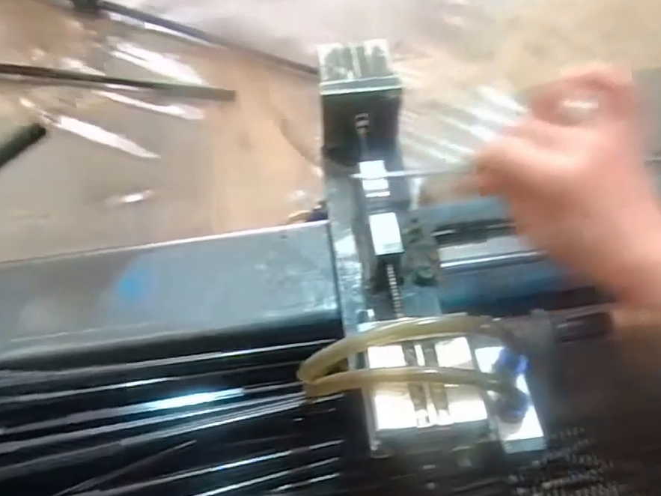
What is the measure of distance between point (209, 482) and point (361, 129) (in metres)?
0.247

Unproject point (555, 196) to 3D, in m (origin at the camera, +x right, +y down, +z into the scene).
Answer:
(0.126, -0.029, 0.313)

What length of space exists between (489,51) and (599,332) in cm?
38.3

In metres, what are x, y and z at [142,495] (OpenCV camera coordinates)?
(-0.114, 0.151, 0.341)

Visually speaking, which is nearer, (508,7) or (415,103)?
(415,103)

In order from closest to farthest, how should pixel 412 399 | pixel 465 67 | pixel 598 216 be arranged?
pixel 412 399 < pixel 598 216 < pixel 465 67

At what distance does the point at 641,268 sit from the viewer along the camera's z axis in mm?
315

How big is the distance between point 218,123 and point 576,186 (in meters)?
0.389

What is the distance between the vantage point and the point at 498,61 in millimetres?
610

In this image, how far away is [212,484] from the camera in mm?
352

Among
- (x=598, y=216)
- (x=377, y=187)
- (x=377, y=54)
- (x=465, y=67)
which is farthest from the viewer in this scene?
(x=465, y=67)

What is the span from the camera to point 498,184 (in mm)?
328

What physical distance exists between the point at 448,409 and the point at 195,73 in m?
0.473

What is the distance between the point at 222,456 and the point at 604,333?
251mm

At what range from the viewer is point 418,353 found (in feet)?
0.886

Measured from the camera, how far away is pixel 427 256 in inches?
15.18

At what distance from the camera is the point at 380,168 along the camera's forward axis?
349 millimetres

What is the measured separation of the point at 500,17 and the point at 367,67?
336mm

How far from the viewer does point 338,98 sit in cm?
37.5

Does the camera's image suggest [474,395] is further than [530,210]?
No

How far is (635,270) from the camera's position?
12.47 inches

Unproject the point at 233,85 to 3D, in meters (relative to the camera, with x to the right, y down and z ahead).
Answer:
(-0.104, -0.174, 0.601)

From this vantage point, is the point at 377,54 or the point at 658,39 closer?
the point at 377,54
